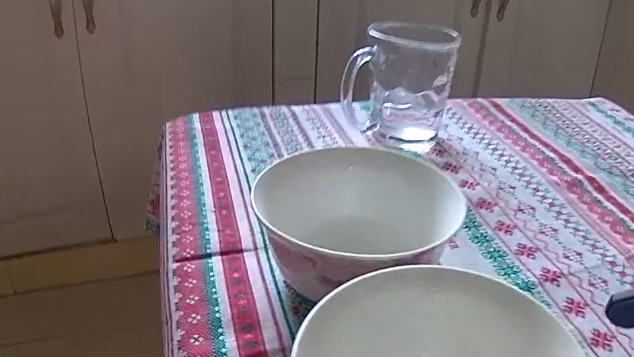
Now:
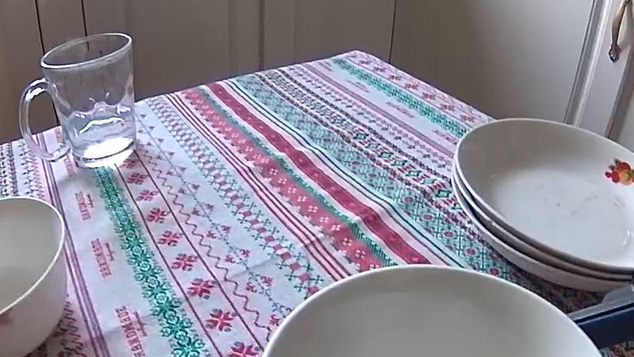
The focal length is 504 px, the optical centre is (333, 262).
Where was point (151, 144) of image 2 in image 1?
[452, 140]
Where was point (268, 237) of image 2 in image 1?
[592, 245]
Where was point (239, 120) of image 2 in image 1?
[527, 138]
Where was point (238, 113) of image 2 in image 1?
[523, 131]
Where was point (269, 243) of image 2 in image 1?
[595, 250]
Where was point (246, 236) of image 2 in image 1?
[574, 240]
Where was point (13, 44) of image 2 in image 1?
[242, 22]
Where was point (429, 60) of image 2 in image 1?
hidden
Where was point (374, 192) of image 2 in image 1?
out of view
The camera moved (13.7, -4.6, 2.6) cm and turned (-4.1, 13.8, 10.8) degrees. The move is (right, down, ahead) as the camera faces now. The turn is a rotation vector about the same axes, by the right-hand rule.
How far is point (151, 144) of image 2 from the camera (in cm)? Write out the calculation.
In image 1: (452, 140)
Lens distortion: too large to triangulate
Depth ≈ 41.7 cm
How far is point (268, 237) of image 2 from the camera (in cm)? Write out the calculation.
In image 1: (592, 245)
Lens distortion: too large to triangulate
Depth ≈ 32.8 cm
